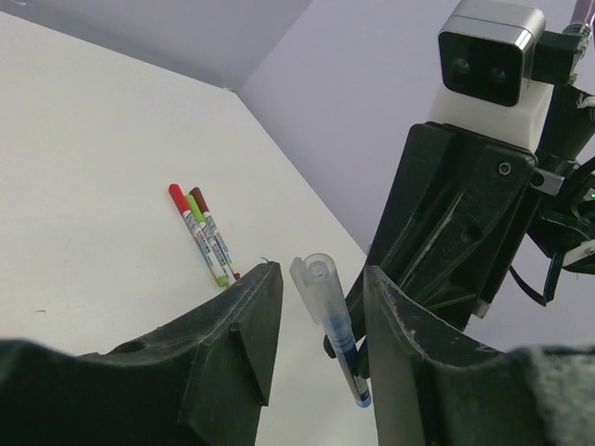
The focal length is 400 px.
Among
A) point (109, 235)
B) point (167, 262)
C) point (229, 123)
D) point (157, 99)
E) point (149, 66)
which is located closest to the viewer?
point (109, 235)

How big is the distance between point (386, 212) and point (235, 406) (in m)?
0.14

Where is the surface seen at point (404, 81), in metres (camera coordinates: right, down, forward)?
(0.210, -0.276, 0.772)

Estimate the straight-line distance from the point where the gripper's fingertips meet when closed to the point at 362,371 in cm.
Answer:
5.5

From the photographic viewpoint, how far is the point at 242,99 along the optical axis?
94.6 centimetres

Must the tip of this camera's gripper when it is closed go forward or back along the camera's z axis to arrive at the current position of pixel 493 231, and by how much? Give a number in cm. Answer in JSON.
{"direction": "forward", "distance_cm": 4.1}

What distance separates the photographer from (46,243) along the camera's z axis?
33.4 centimetres

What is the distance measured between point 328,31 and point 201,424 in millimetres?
892

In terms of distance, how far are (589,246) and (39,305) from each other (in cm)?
39.0

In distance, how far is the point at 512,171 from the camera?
177 millimetres

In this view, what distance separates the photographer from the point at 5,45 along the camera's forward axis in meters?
0.47

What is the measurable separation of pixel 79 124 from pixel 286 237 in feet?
0.99

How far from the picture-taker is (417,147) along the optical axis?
201mm

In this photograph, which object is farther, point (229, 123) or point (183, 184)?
point (229, 123)

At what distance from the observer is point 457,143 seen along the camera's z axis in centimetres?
19.9

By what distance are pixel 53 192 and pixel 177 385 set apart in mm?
376

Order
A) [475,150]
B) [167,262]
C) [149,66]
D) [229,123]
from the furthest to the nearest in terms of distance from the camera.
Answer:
[229,123]
[149,66]
[167,262]
[475,150]

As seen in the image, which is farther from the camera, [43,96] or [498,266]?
[43,96]

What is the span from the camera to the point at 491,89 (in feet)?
0.62

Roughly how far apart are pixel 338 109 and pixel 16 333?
0.69 metres

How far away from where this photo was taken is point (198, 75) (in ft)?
2.75

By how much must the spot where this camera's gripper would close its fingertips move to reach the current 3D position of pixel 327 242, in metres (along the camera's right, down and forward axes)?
(0.046, 0.016, 0.562)

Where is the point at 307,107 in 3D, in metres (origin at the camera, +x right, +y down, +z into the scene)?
(0.023, -0.248, 0.869)

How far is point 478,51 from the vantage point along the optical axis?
17.6 centimetres

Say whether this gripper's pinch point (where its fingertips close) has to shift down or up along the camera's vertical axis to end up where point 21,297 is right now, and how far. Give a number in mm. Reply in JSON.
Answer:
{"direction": "down", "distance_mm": 33}

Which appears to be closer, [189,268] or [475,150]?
[475,150]

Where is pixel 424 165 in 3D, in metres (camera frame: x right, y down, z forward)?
(0.064, -0.029, 0.198)
